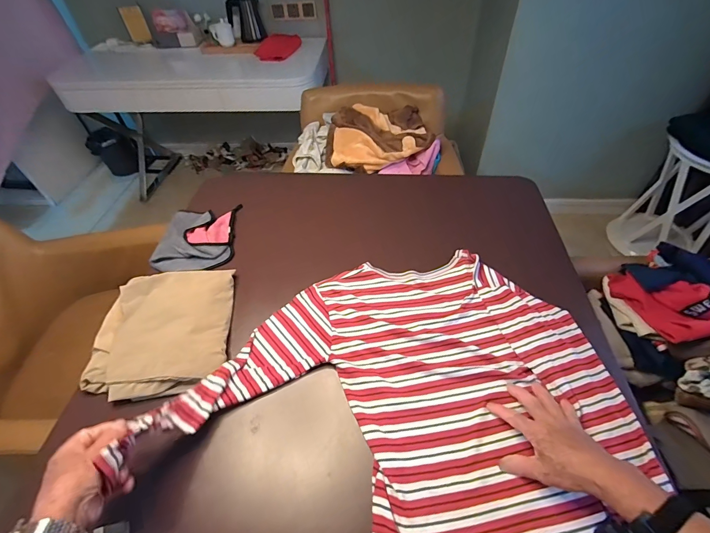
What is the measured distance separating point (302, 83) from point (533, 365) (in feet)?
5.775

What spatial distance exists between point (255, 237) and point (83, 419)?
0.506 meters

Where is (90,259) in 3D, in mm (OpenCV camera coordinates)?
(-989, -26, 1282)

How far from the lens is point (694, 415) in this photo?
28.55 inches

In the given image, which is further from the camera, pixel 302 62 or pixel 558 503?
pixel 302 62

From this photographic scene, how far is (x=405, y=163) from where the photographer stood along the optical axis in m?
1.322

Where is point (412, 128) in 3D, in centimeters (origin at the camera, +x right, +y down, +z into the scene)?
(22.6, -54.6, 135.7)

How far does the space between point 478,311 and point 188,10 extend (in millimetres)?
2427

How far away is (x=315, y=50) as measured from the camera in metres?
1.931

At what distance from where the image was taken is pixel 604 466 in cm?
41.1

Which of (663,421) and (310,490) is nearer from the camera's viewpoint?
(310,490)

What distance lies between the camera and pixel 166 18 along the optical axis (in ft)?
6.578

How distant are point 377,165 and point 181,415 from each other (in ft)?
3.355

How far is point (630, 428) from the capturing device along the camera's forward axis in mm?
528

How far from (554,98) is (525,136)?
0.808 feet

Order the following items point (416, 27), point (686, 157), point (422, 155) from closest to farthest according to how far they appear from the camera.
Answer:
point (422, 155)
point (686, 157)
point (416, 27)

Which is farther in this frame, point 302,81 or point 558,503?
point 302,81

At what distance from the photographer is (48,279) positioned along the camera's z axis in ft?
3.849

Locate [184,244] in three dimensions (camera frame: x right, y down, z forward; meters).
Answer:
(-0.415, -0.053, 0.834)

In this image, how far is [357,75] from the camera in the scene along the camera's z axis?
2354 mm

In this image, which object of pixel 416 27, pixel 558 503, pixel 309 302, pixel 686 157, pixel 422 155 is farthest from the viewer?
pixel 416 27

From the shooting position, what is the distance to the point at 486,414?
55.2 cm

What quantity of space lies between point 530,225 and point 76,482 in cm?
95.3
